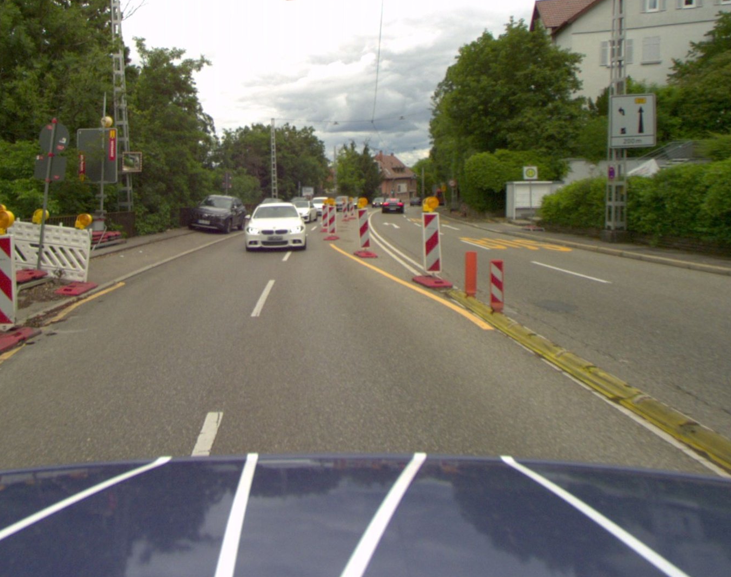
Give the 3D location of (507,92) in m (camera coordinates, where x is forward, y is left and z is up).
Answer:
(32.70, -8.60, 12.52)

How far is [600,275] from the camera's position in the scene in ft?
40.1

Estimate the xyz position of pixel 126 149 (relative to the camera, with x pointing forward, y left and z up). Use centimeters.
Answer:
(1923, 1041, 585)

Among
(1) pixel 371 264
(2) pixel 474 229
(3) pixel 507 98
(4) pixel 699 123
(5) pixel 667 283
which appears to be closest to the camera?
(5) pixel 667 283

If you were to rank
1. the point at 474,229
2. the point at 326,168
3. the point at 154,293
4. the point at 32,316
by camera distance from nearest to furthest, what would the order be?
the point at 32,316 → the point at 154,293 → the point at 474,229 → the point at 326,168

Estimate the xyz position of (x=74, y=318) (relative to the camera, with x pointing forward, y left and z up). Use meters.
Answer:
(6.83, 4.37, -0.52)

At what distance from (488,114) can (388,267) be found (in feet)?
86.5

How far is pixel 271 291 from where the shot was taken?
9198 mm

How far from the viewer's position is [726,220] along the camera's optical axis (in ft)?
45.2

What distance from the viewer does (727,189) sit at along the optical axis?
1324cm

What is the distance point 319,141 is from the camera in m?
64.3

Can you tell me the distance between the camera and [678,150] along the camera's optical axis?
29.5 m

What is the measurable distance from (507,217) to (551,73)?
894 centimetres

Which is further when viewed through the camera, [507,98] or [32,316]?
[507,98]

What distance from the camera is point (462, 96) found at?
110 feet

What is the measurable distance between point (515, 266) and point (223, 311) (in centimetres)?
824

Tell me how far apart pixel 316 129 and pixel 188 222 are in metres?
45.4

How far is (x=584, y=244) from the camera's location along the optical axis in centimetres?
1829

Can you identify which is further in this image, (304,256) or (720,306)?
(304,256)

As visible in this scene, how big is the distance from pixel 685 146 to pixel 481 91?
1079 cm

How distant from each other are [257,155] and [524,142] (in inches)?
1118

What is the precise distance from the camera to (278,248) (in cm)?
1539

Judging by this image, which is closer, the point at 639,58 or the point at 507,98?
the point at 507,98
